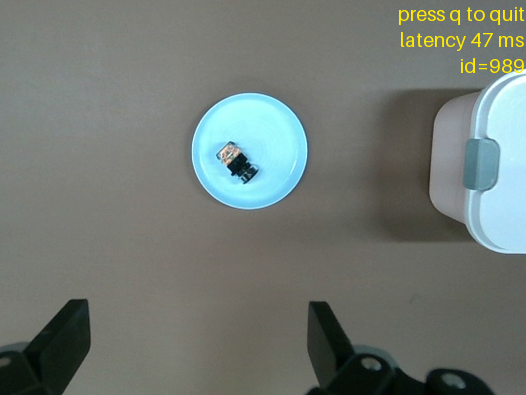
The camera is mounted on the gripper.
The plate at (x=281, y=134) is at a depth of 23.9 inches.
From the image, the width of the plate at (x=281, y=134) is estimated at 7.4 inches.
